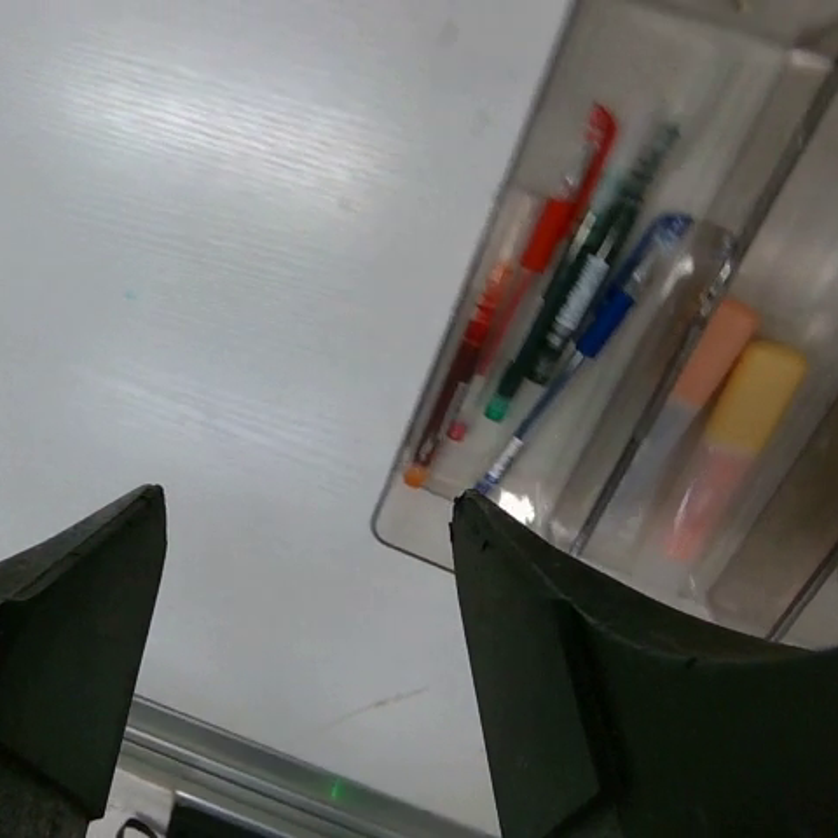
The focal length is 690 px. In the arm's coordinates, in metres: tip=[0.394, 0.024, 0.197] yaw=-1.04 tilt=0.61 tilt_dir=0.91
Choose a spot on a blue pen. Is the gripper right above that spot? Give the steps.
Blue pen: at (669, 227)
Where the gripper would land: (421, 340)
Error right in the picture ≈ 0.097 m
Error up in the picture ≈ 0.052 m
Picture right, in the arm's axes = (cos(yaw), sin(yaw)) = (cos(-1.04), sin(-1.04)) = (0.506, -0.862)
Picture up, in the arm's axes = (-sin(yaw), cos(yaw)) = (0.862, 0.506)
Move = error right × picture right + error up × picture up = 0.097 × (0.506, -0.862) + 0.052 × (0.862, 0.506) = (0.094, -0.057) m
Target = tip + move = (0.394, 0.024) + (0.094, -0.057) = (0.488, -0.033) m
Length of the move = √(0.094² + (-0.057)²) = 0.110 m
Lined up (within 0.02 m)? 0.110 ≥ 0.02, so no
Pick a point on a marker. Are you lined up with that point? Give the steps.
Marker: at (599, 243)
Where the gripper would land: (421, 340)
Error right in the picture ≈ 0.071 m
Error up in the picture ≈ 0.045 m
Picture right, in the arm's axes = (cos(yaw), sin(yaw)) = (cos(-1.04), sin(-1.04)) = (0.506, -0.862)
Picture up, in the arm's axes = (-sin(yaw), cos(yaw)) = (0.862, 0.506)
Move = error right × picture right + error up × picture up = 0.071 × (0.506, -0.862) + 0.045 × (0.862, 0.506) = (0.075, -0.038) m
Target = tip + move = (0.394, 0.024) + (0.075, -0.038) = (0.469, -0.014) m
Length of the move = √(0.075² + (-0.038)²) = 0.084 m
Lined up (within 0.02 m)? 0.084 ≥ 0.02, so no
